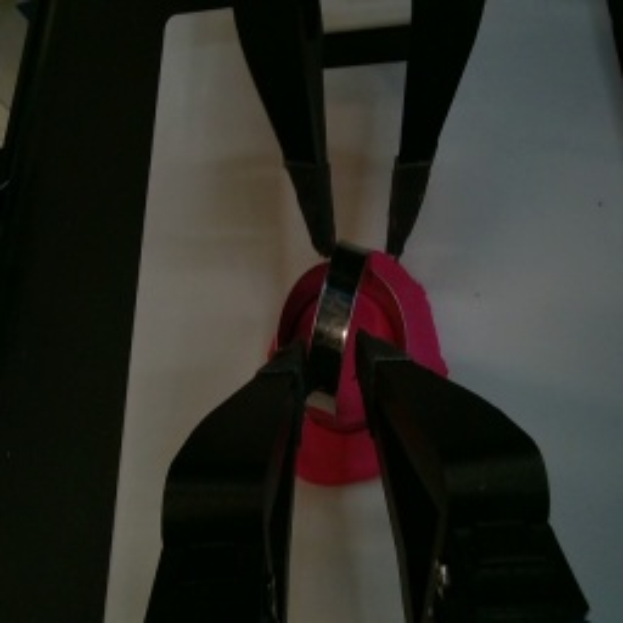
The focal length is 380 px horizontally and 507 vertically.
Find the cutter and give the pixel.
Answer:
(344, 298)

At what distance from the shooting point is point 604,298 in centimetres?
19.0

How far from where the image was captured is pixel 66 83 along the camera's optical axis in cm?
25.7

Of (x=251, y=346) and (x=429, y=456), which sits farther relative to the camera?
(x=251, y=346)

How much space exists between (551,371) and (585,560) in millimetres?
63

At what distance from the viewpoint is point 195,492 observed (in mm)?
71

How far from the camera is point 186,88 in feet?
0.802

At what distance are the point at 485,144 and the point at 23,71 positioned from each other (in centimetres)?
30.9

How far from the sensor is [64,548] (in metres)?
0.195

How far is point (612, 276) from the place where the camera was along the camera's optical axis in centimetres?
19.1

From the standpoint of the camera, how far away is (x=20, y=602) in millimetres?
192

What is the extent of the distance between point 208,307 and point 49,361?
9.6cm

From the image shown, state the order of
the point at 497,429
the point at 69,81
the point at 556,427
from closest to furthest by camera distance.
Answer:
the point at 497,429 → the point at 556,427 → the point at 69,81

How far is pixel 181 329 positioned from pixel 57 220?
0.339 feet

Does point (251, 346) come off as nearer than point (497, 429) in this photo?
No

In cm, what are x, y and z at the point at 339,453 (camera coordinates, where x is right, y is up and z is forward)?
(1.2, -4.7, 16.7)

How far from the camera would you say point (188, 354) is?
208 mm

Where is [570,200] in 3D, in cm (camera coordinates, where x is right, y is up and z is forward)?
(13.9, 4.4, 20.2)
